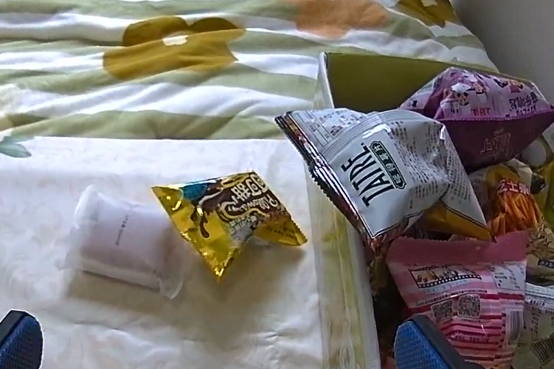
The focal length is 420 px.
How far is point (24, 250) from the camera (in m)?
0.35
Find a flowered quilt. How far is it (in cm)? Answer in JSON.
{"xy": [9, 39], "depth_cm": 82.5}
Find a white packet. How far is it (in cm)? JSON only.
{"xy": [119, 239], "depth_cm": 32.9}
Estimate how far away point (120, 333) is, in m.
0.32
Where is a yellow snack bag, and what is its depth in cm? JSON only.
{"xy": [222, 212], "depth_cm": 32.9}
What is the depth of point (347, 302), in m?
0.24
